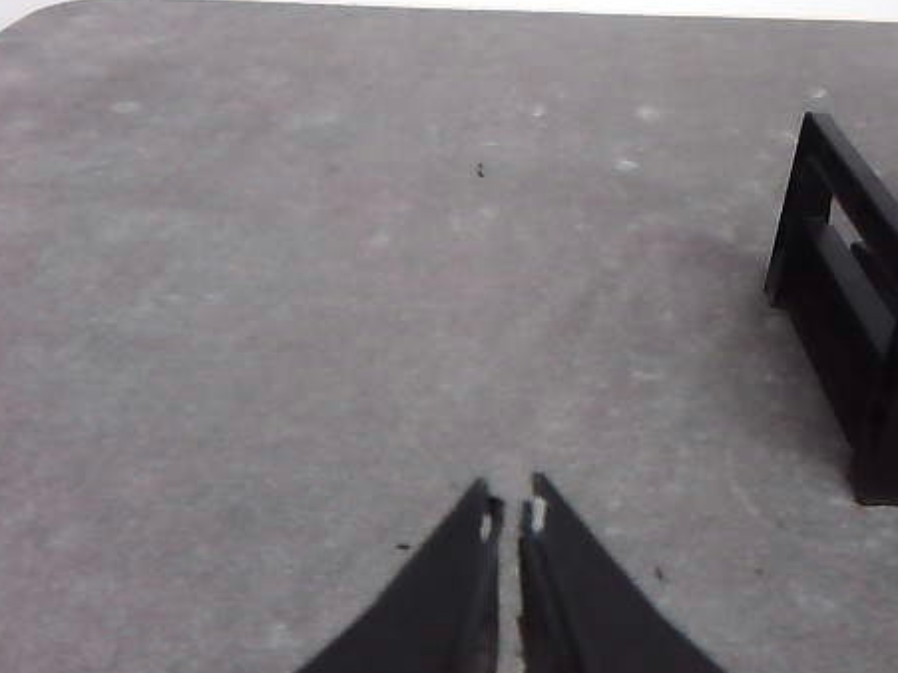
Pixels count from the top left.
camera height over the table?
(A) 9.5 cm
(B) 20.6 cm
(B) 20.6 cm
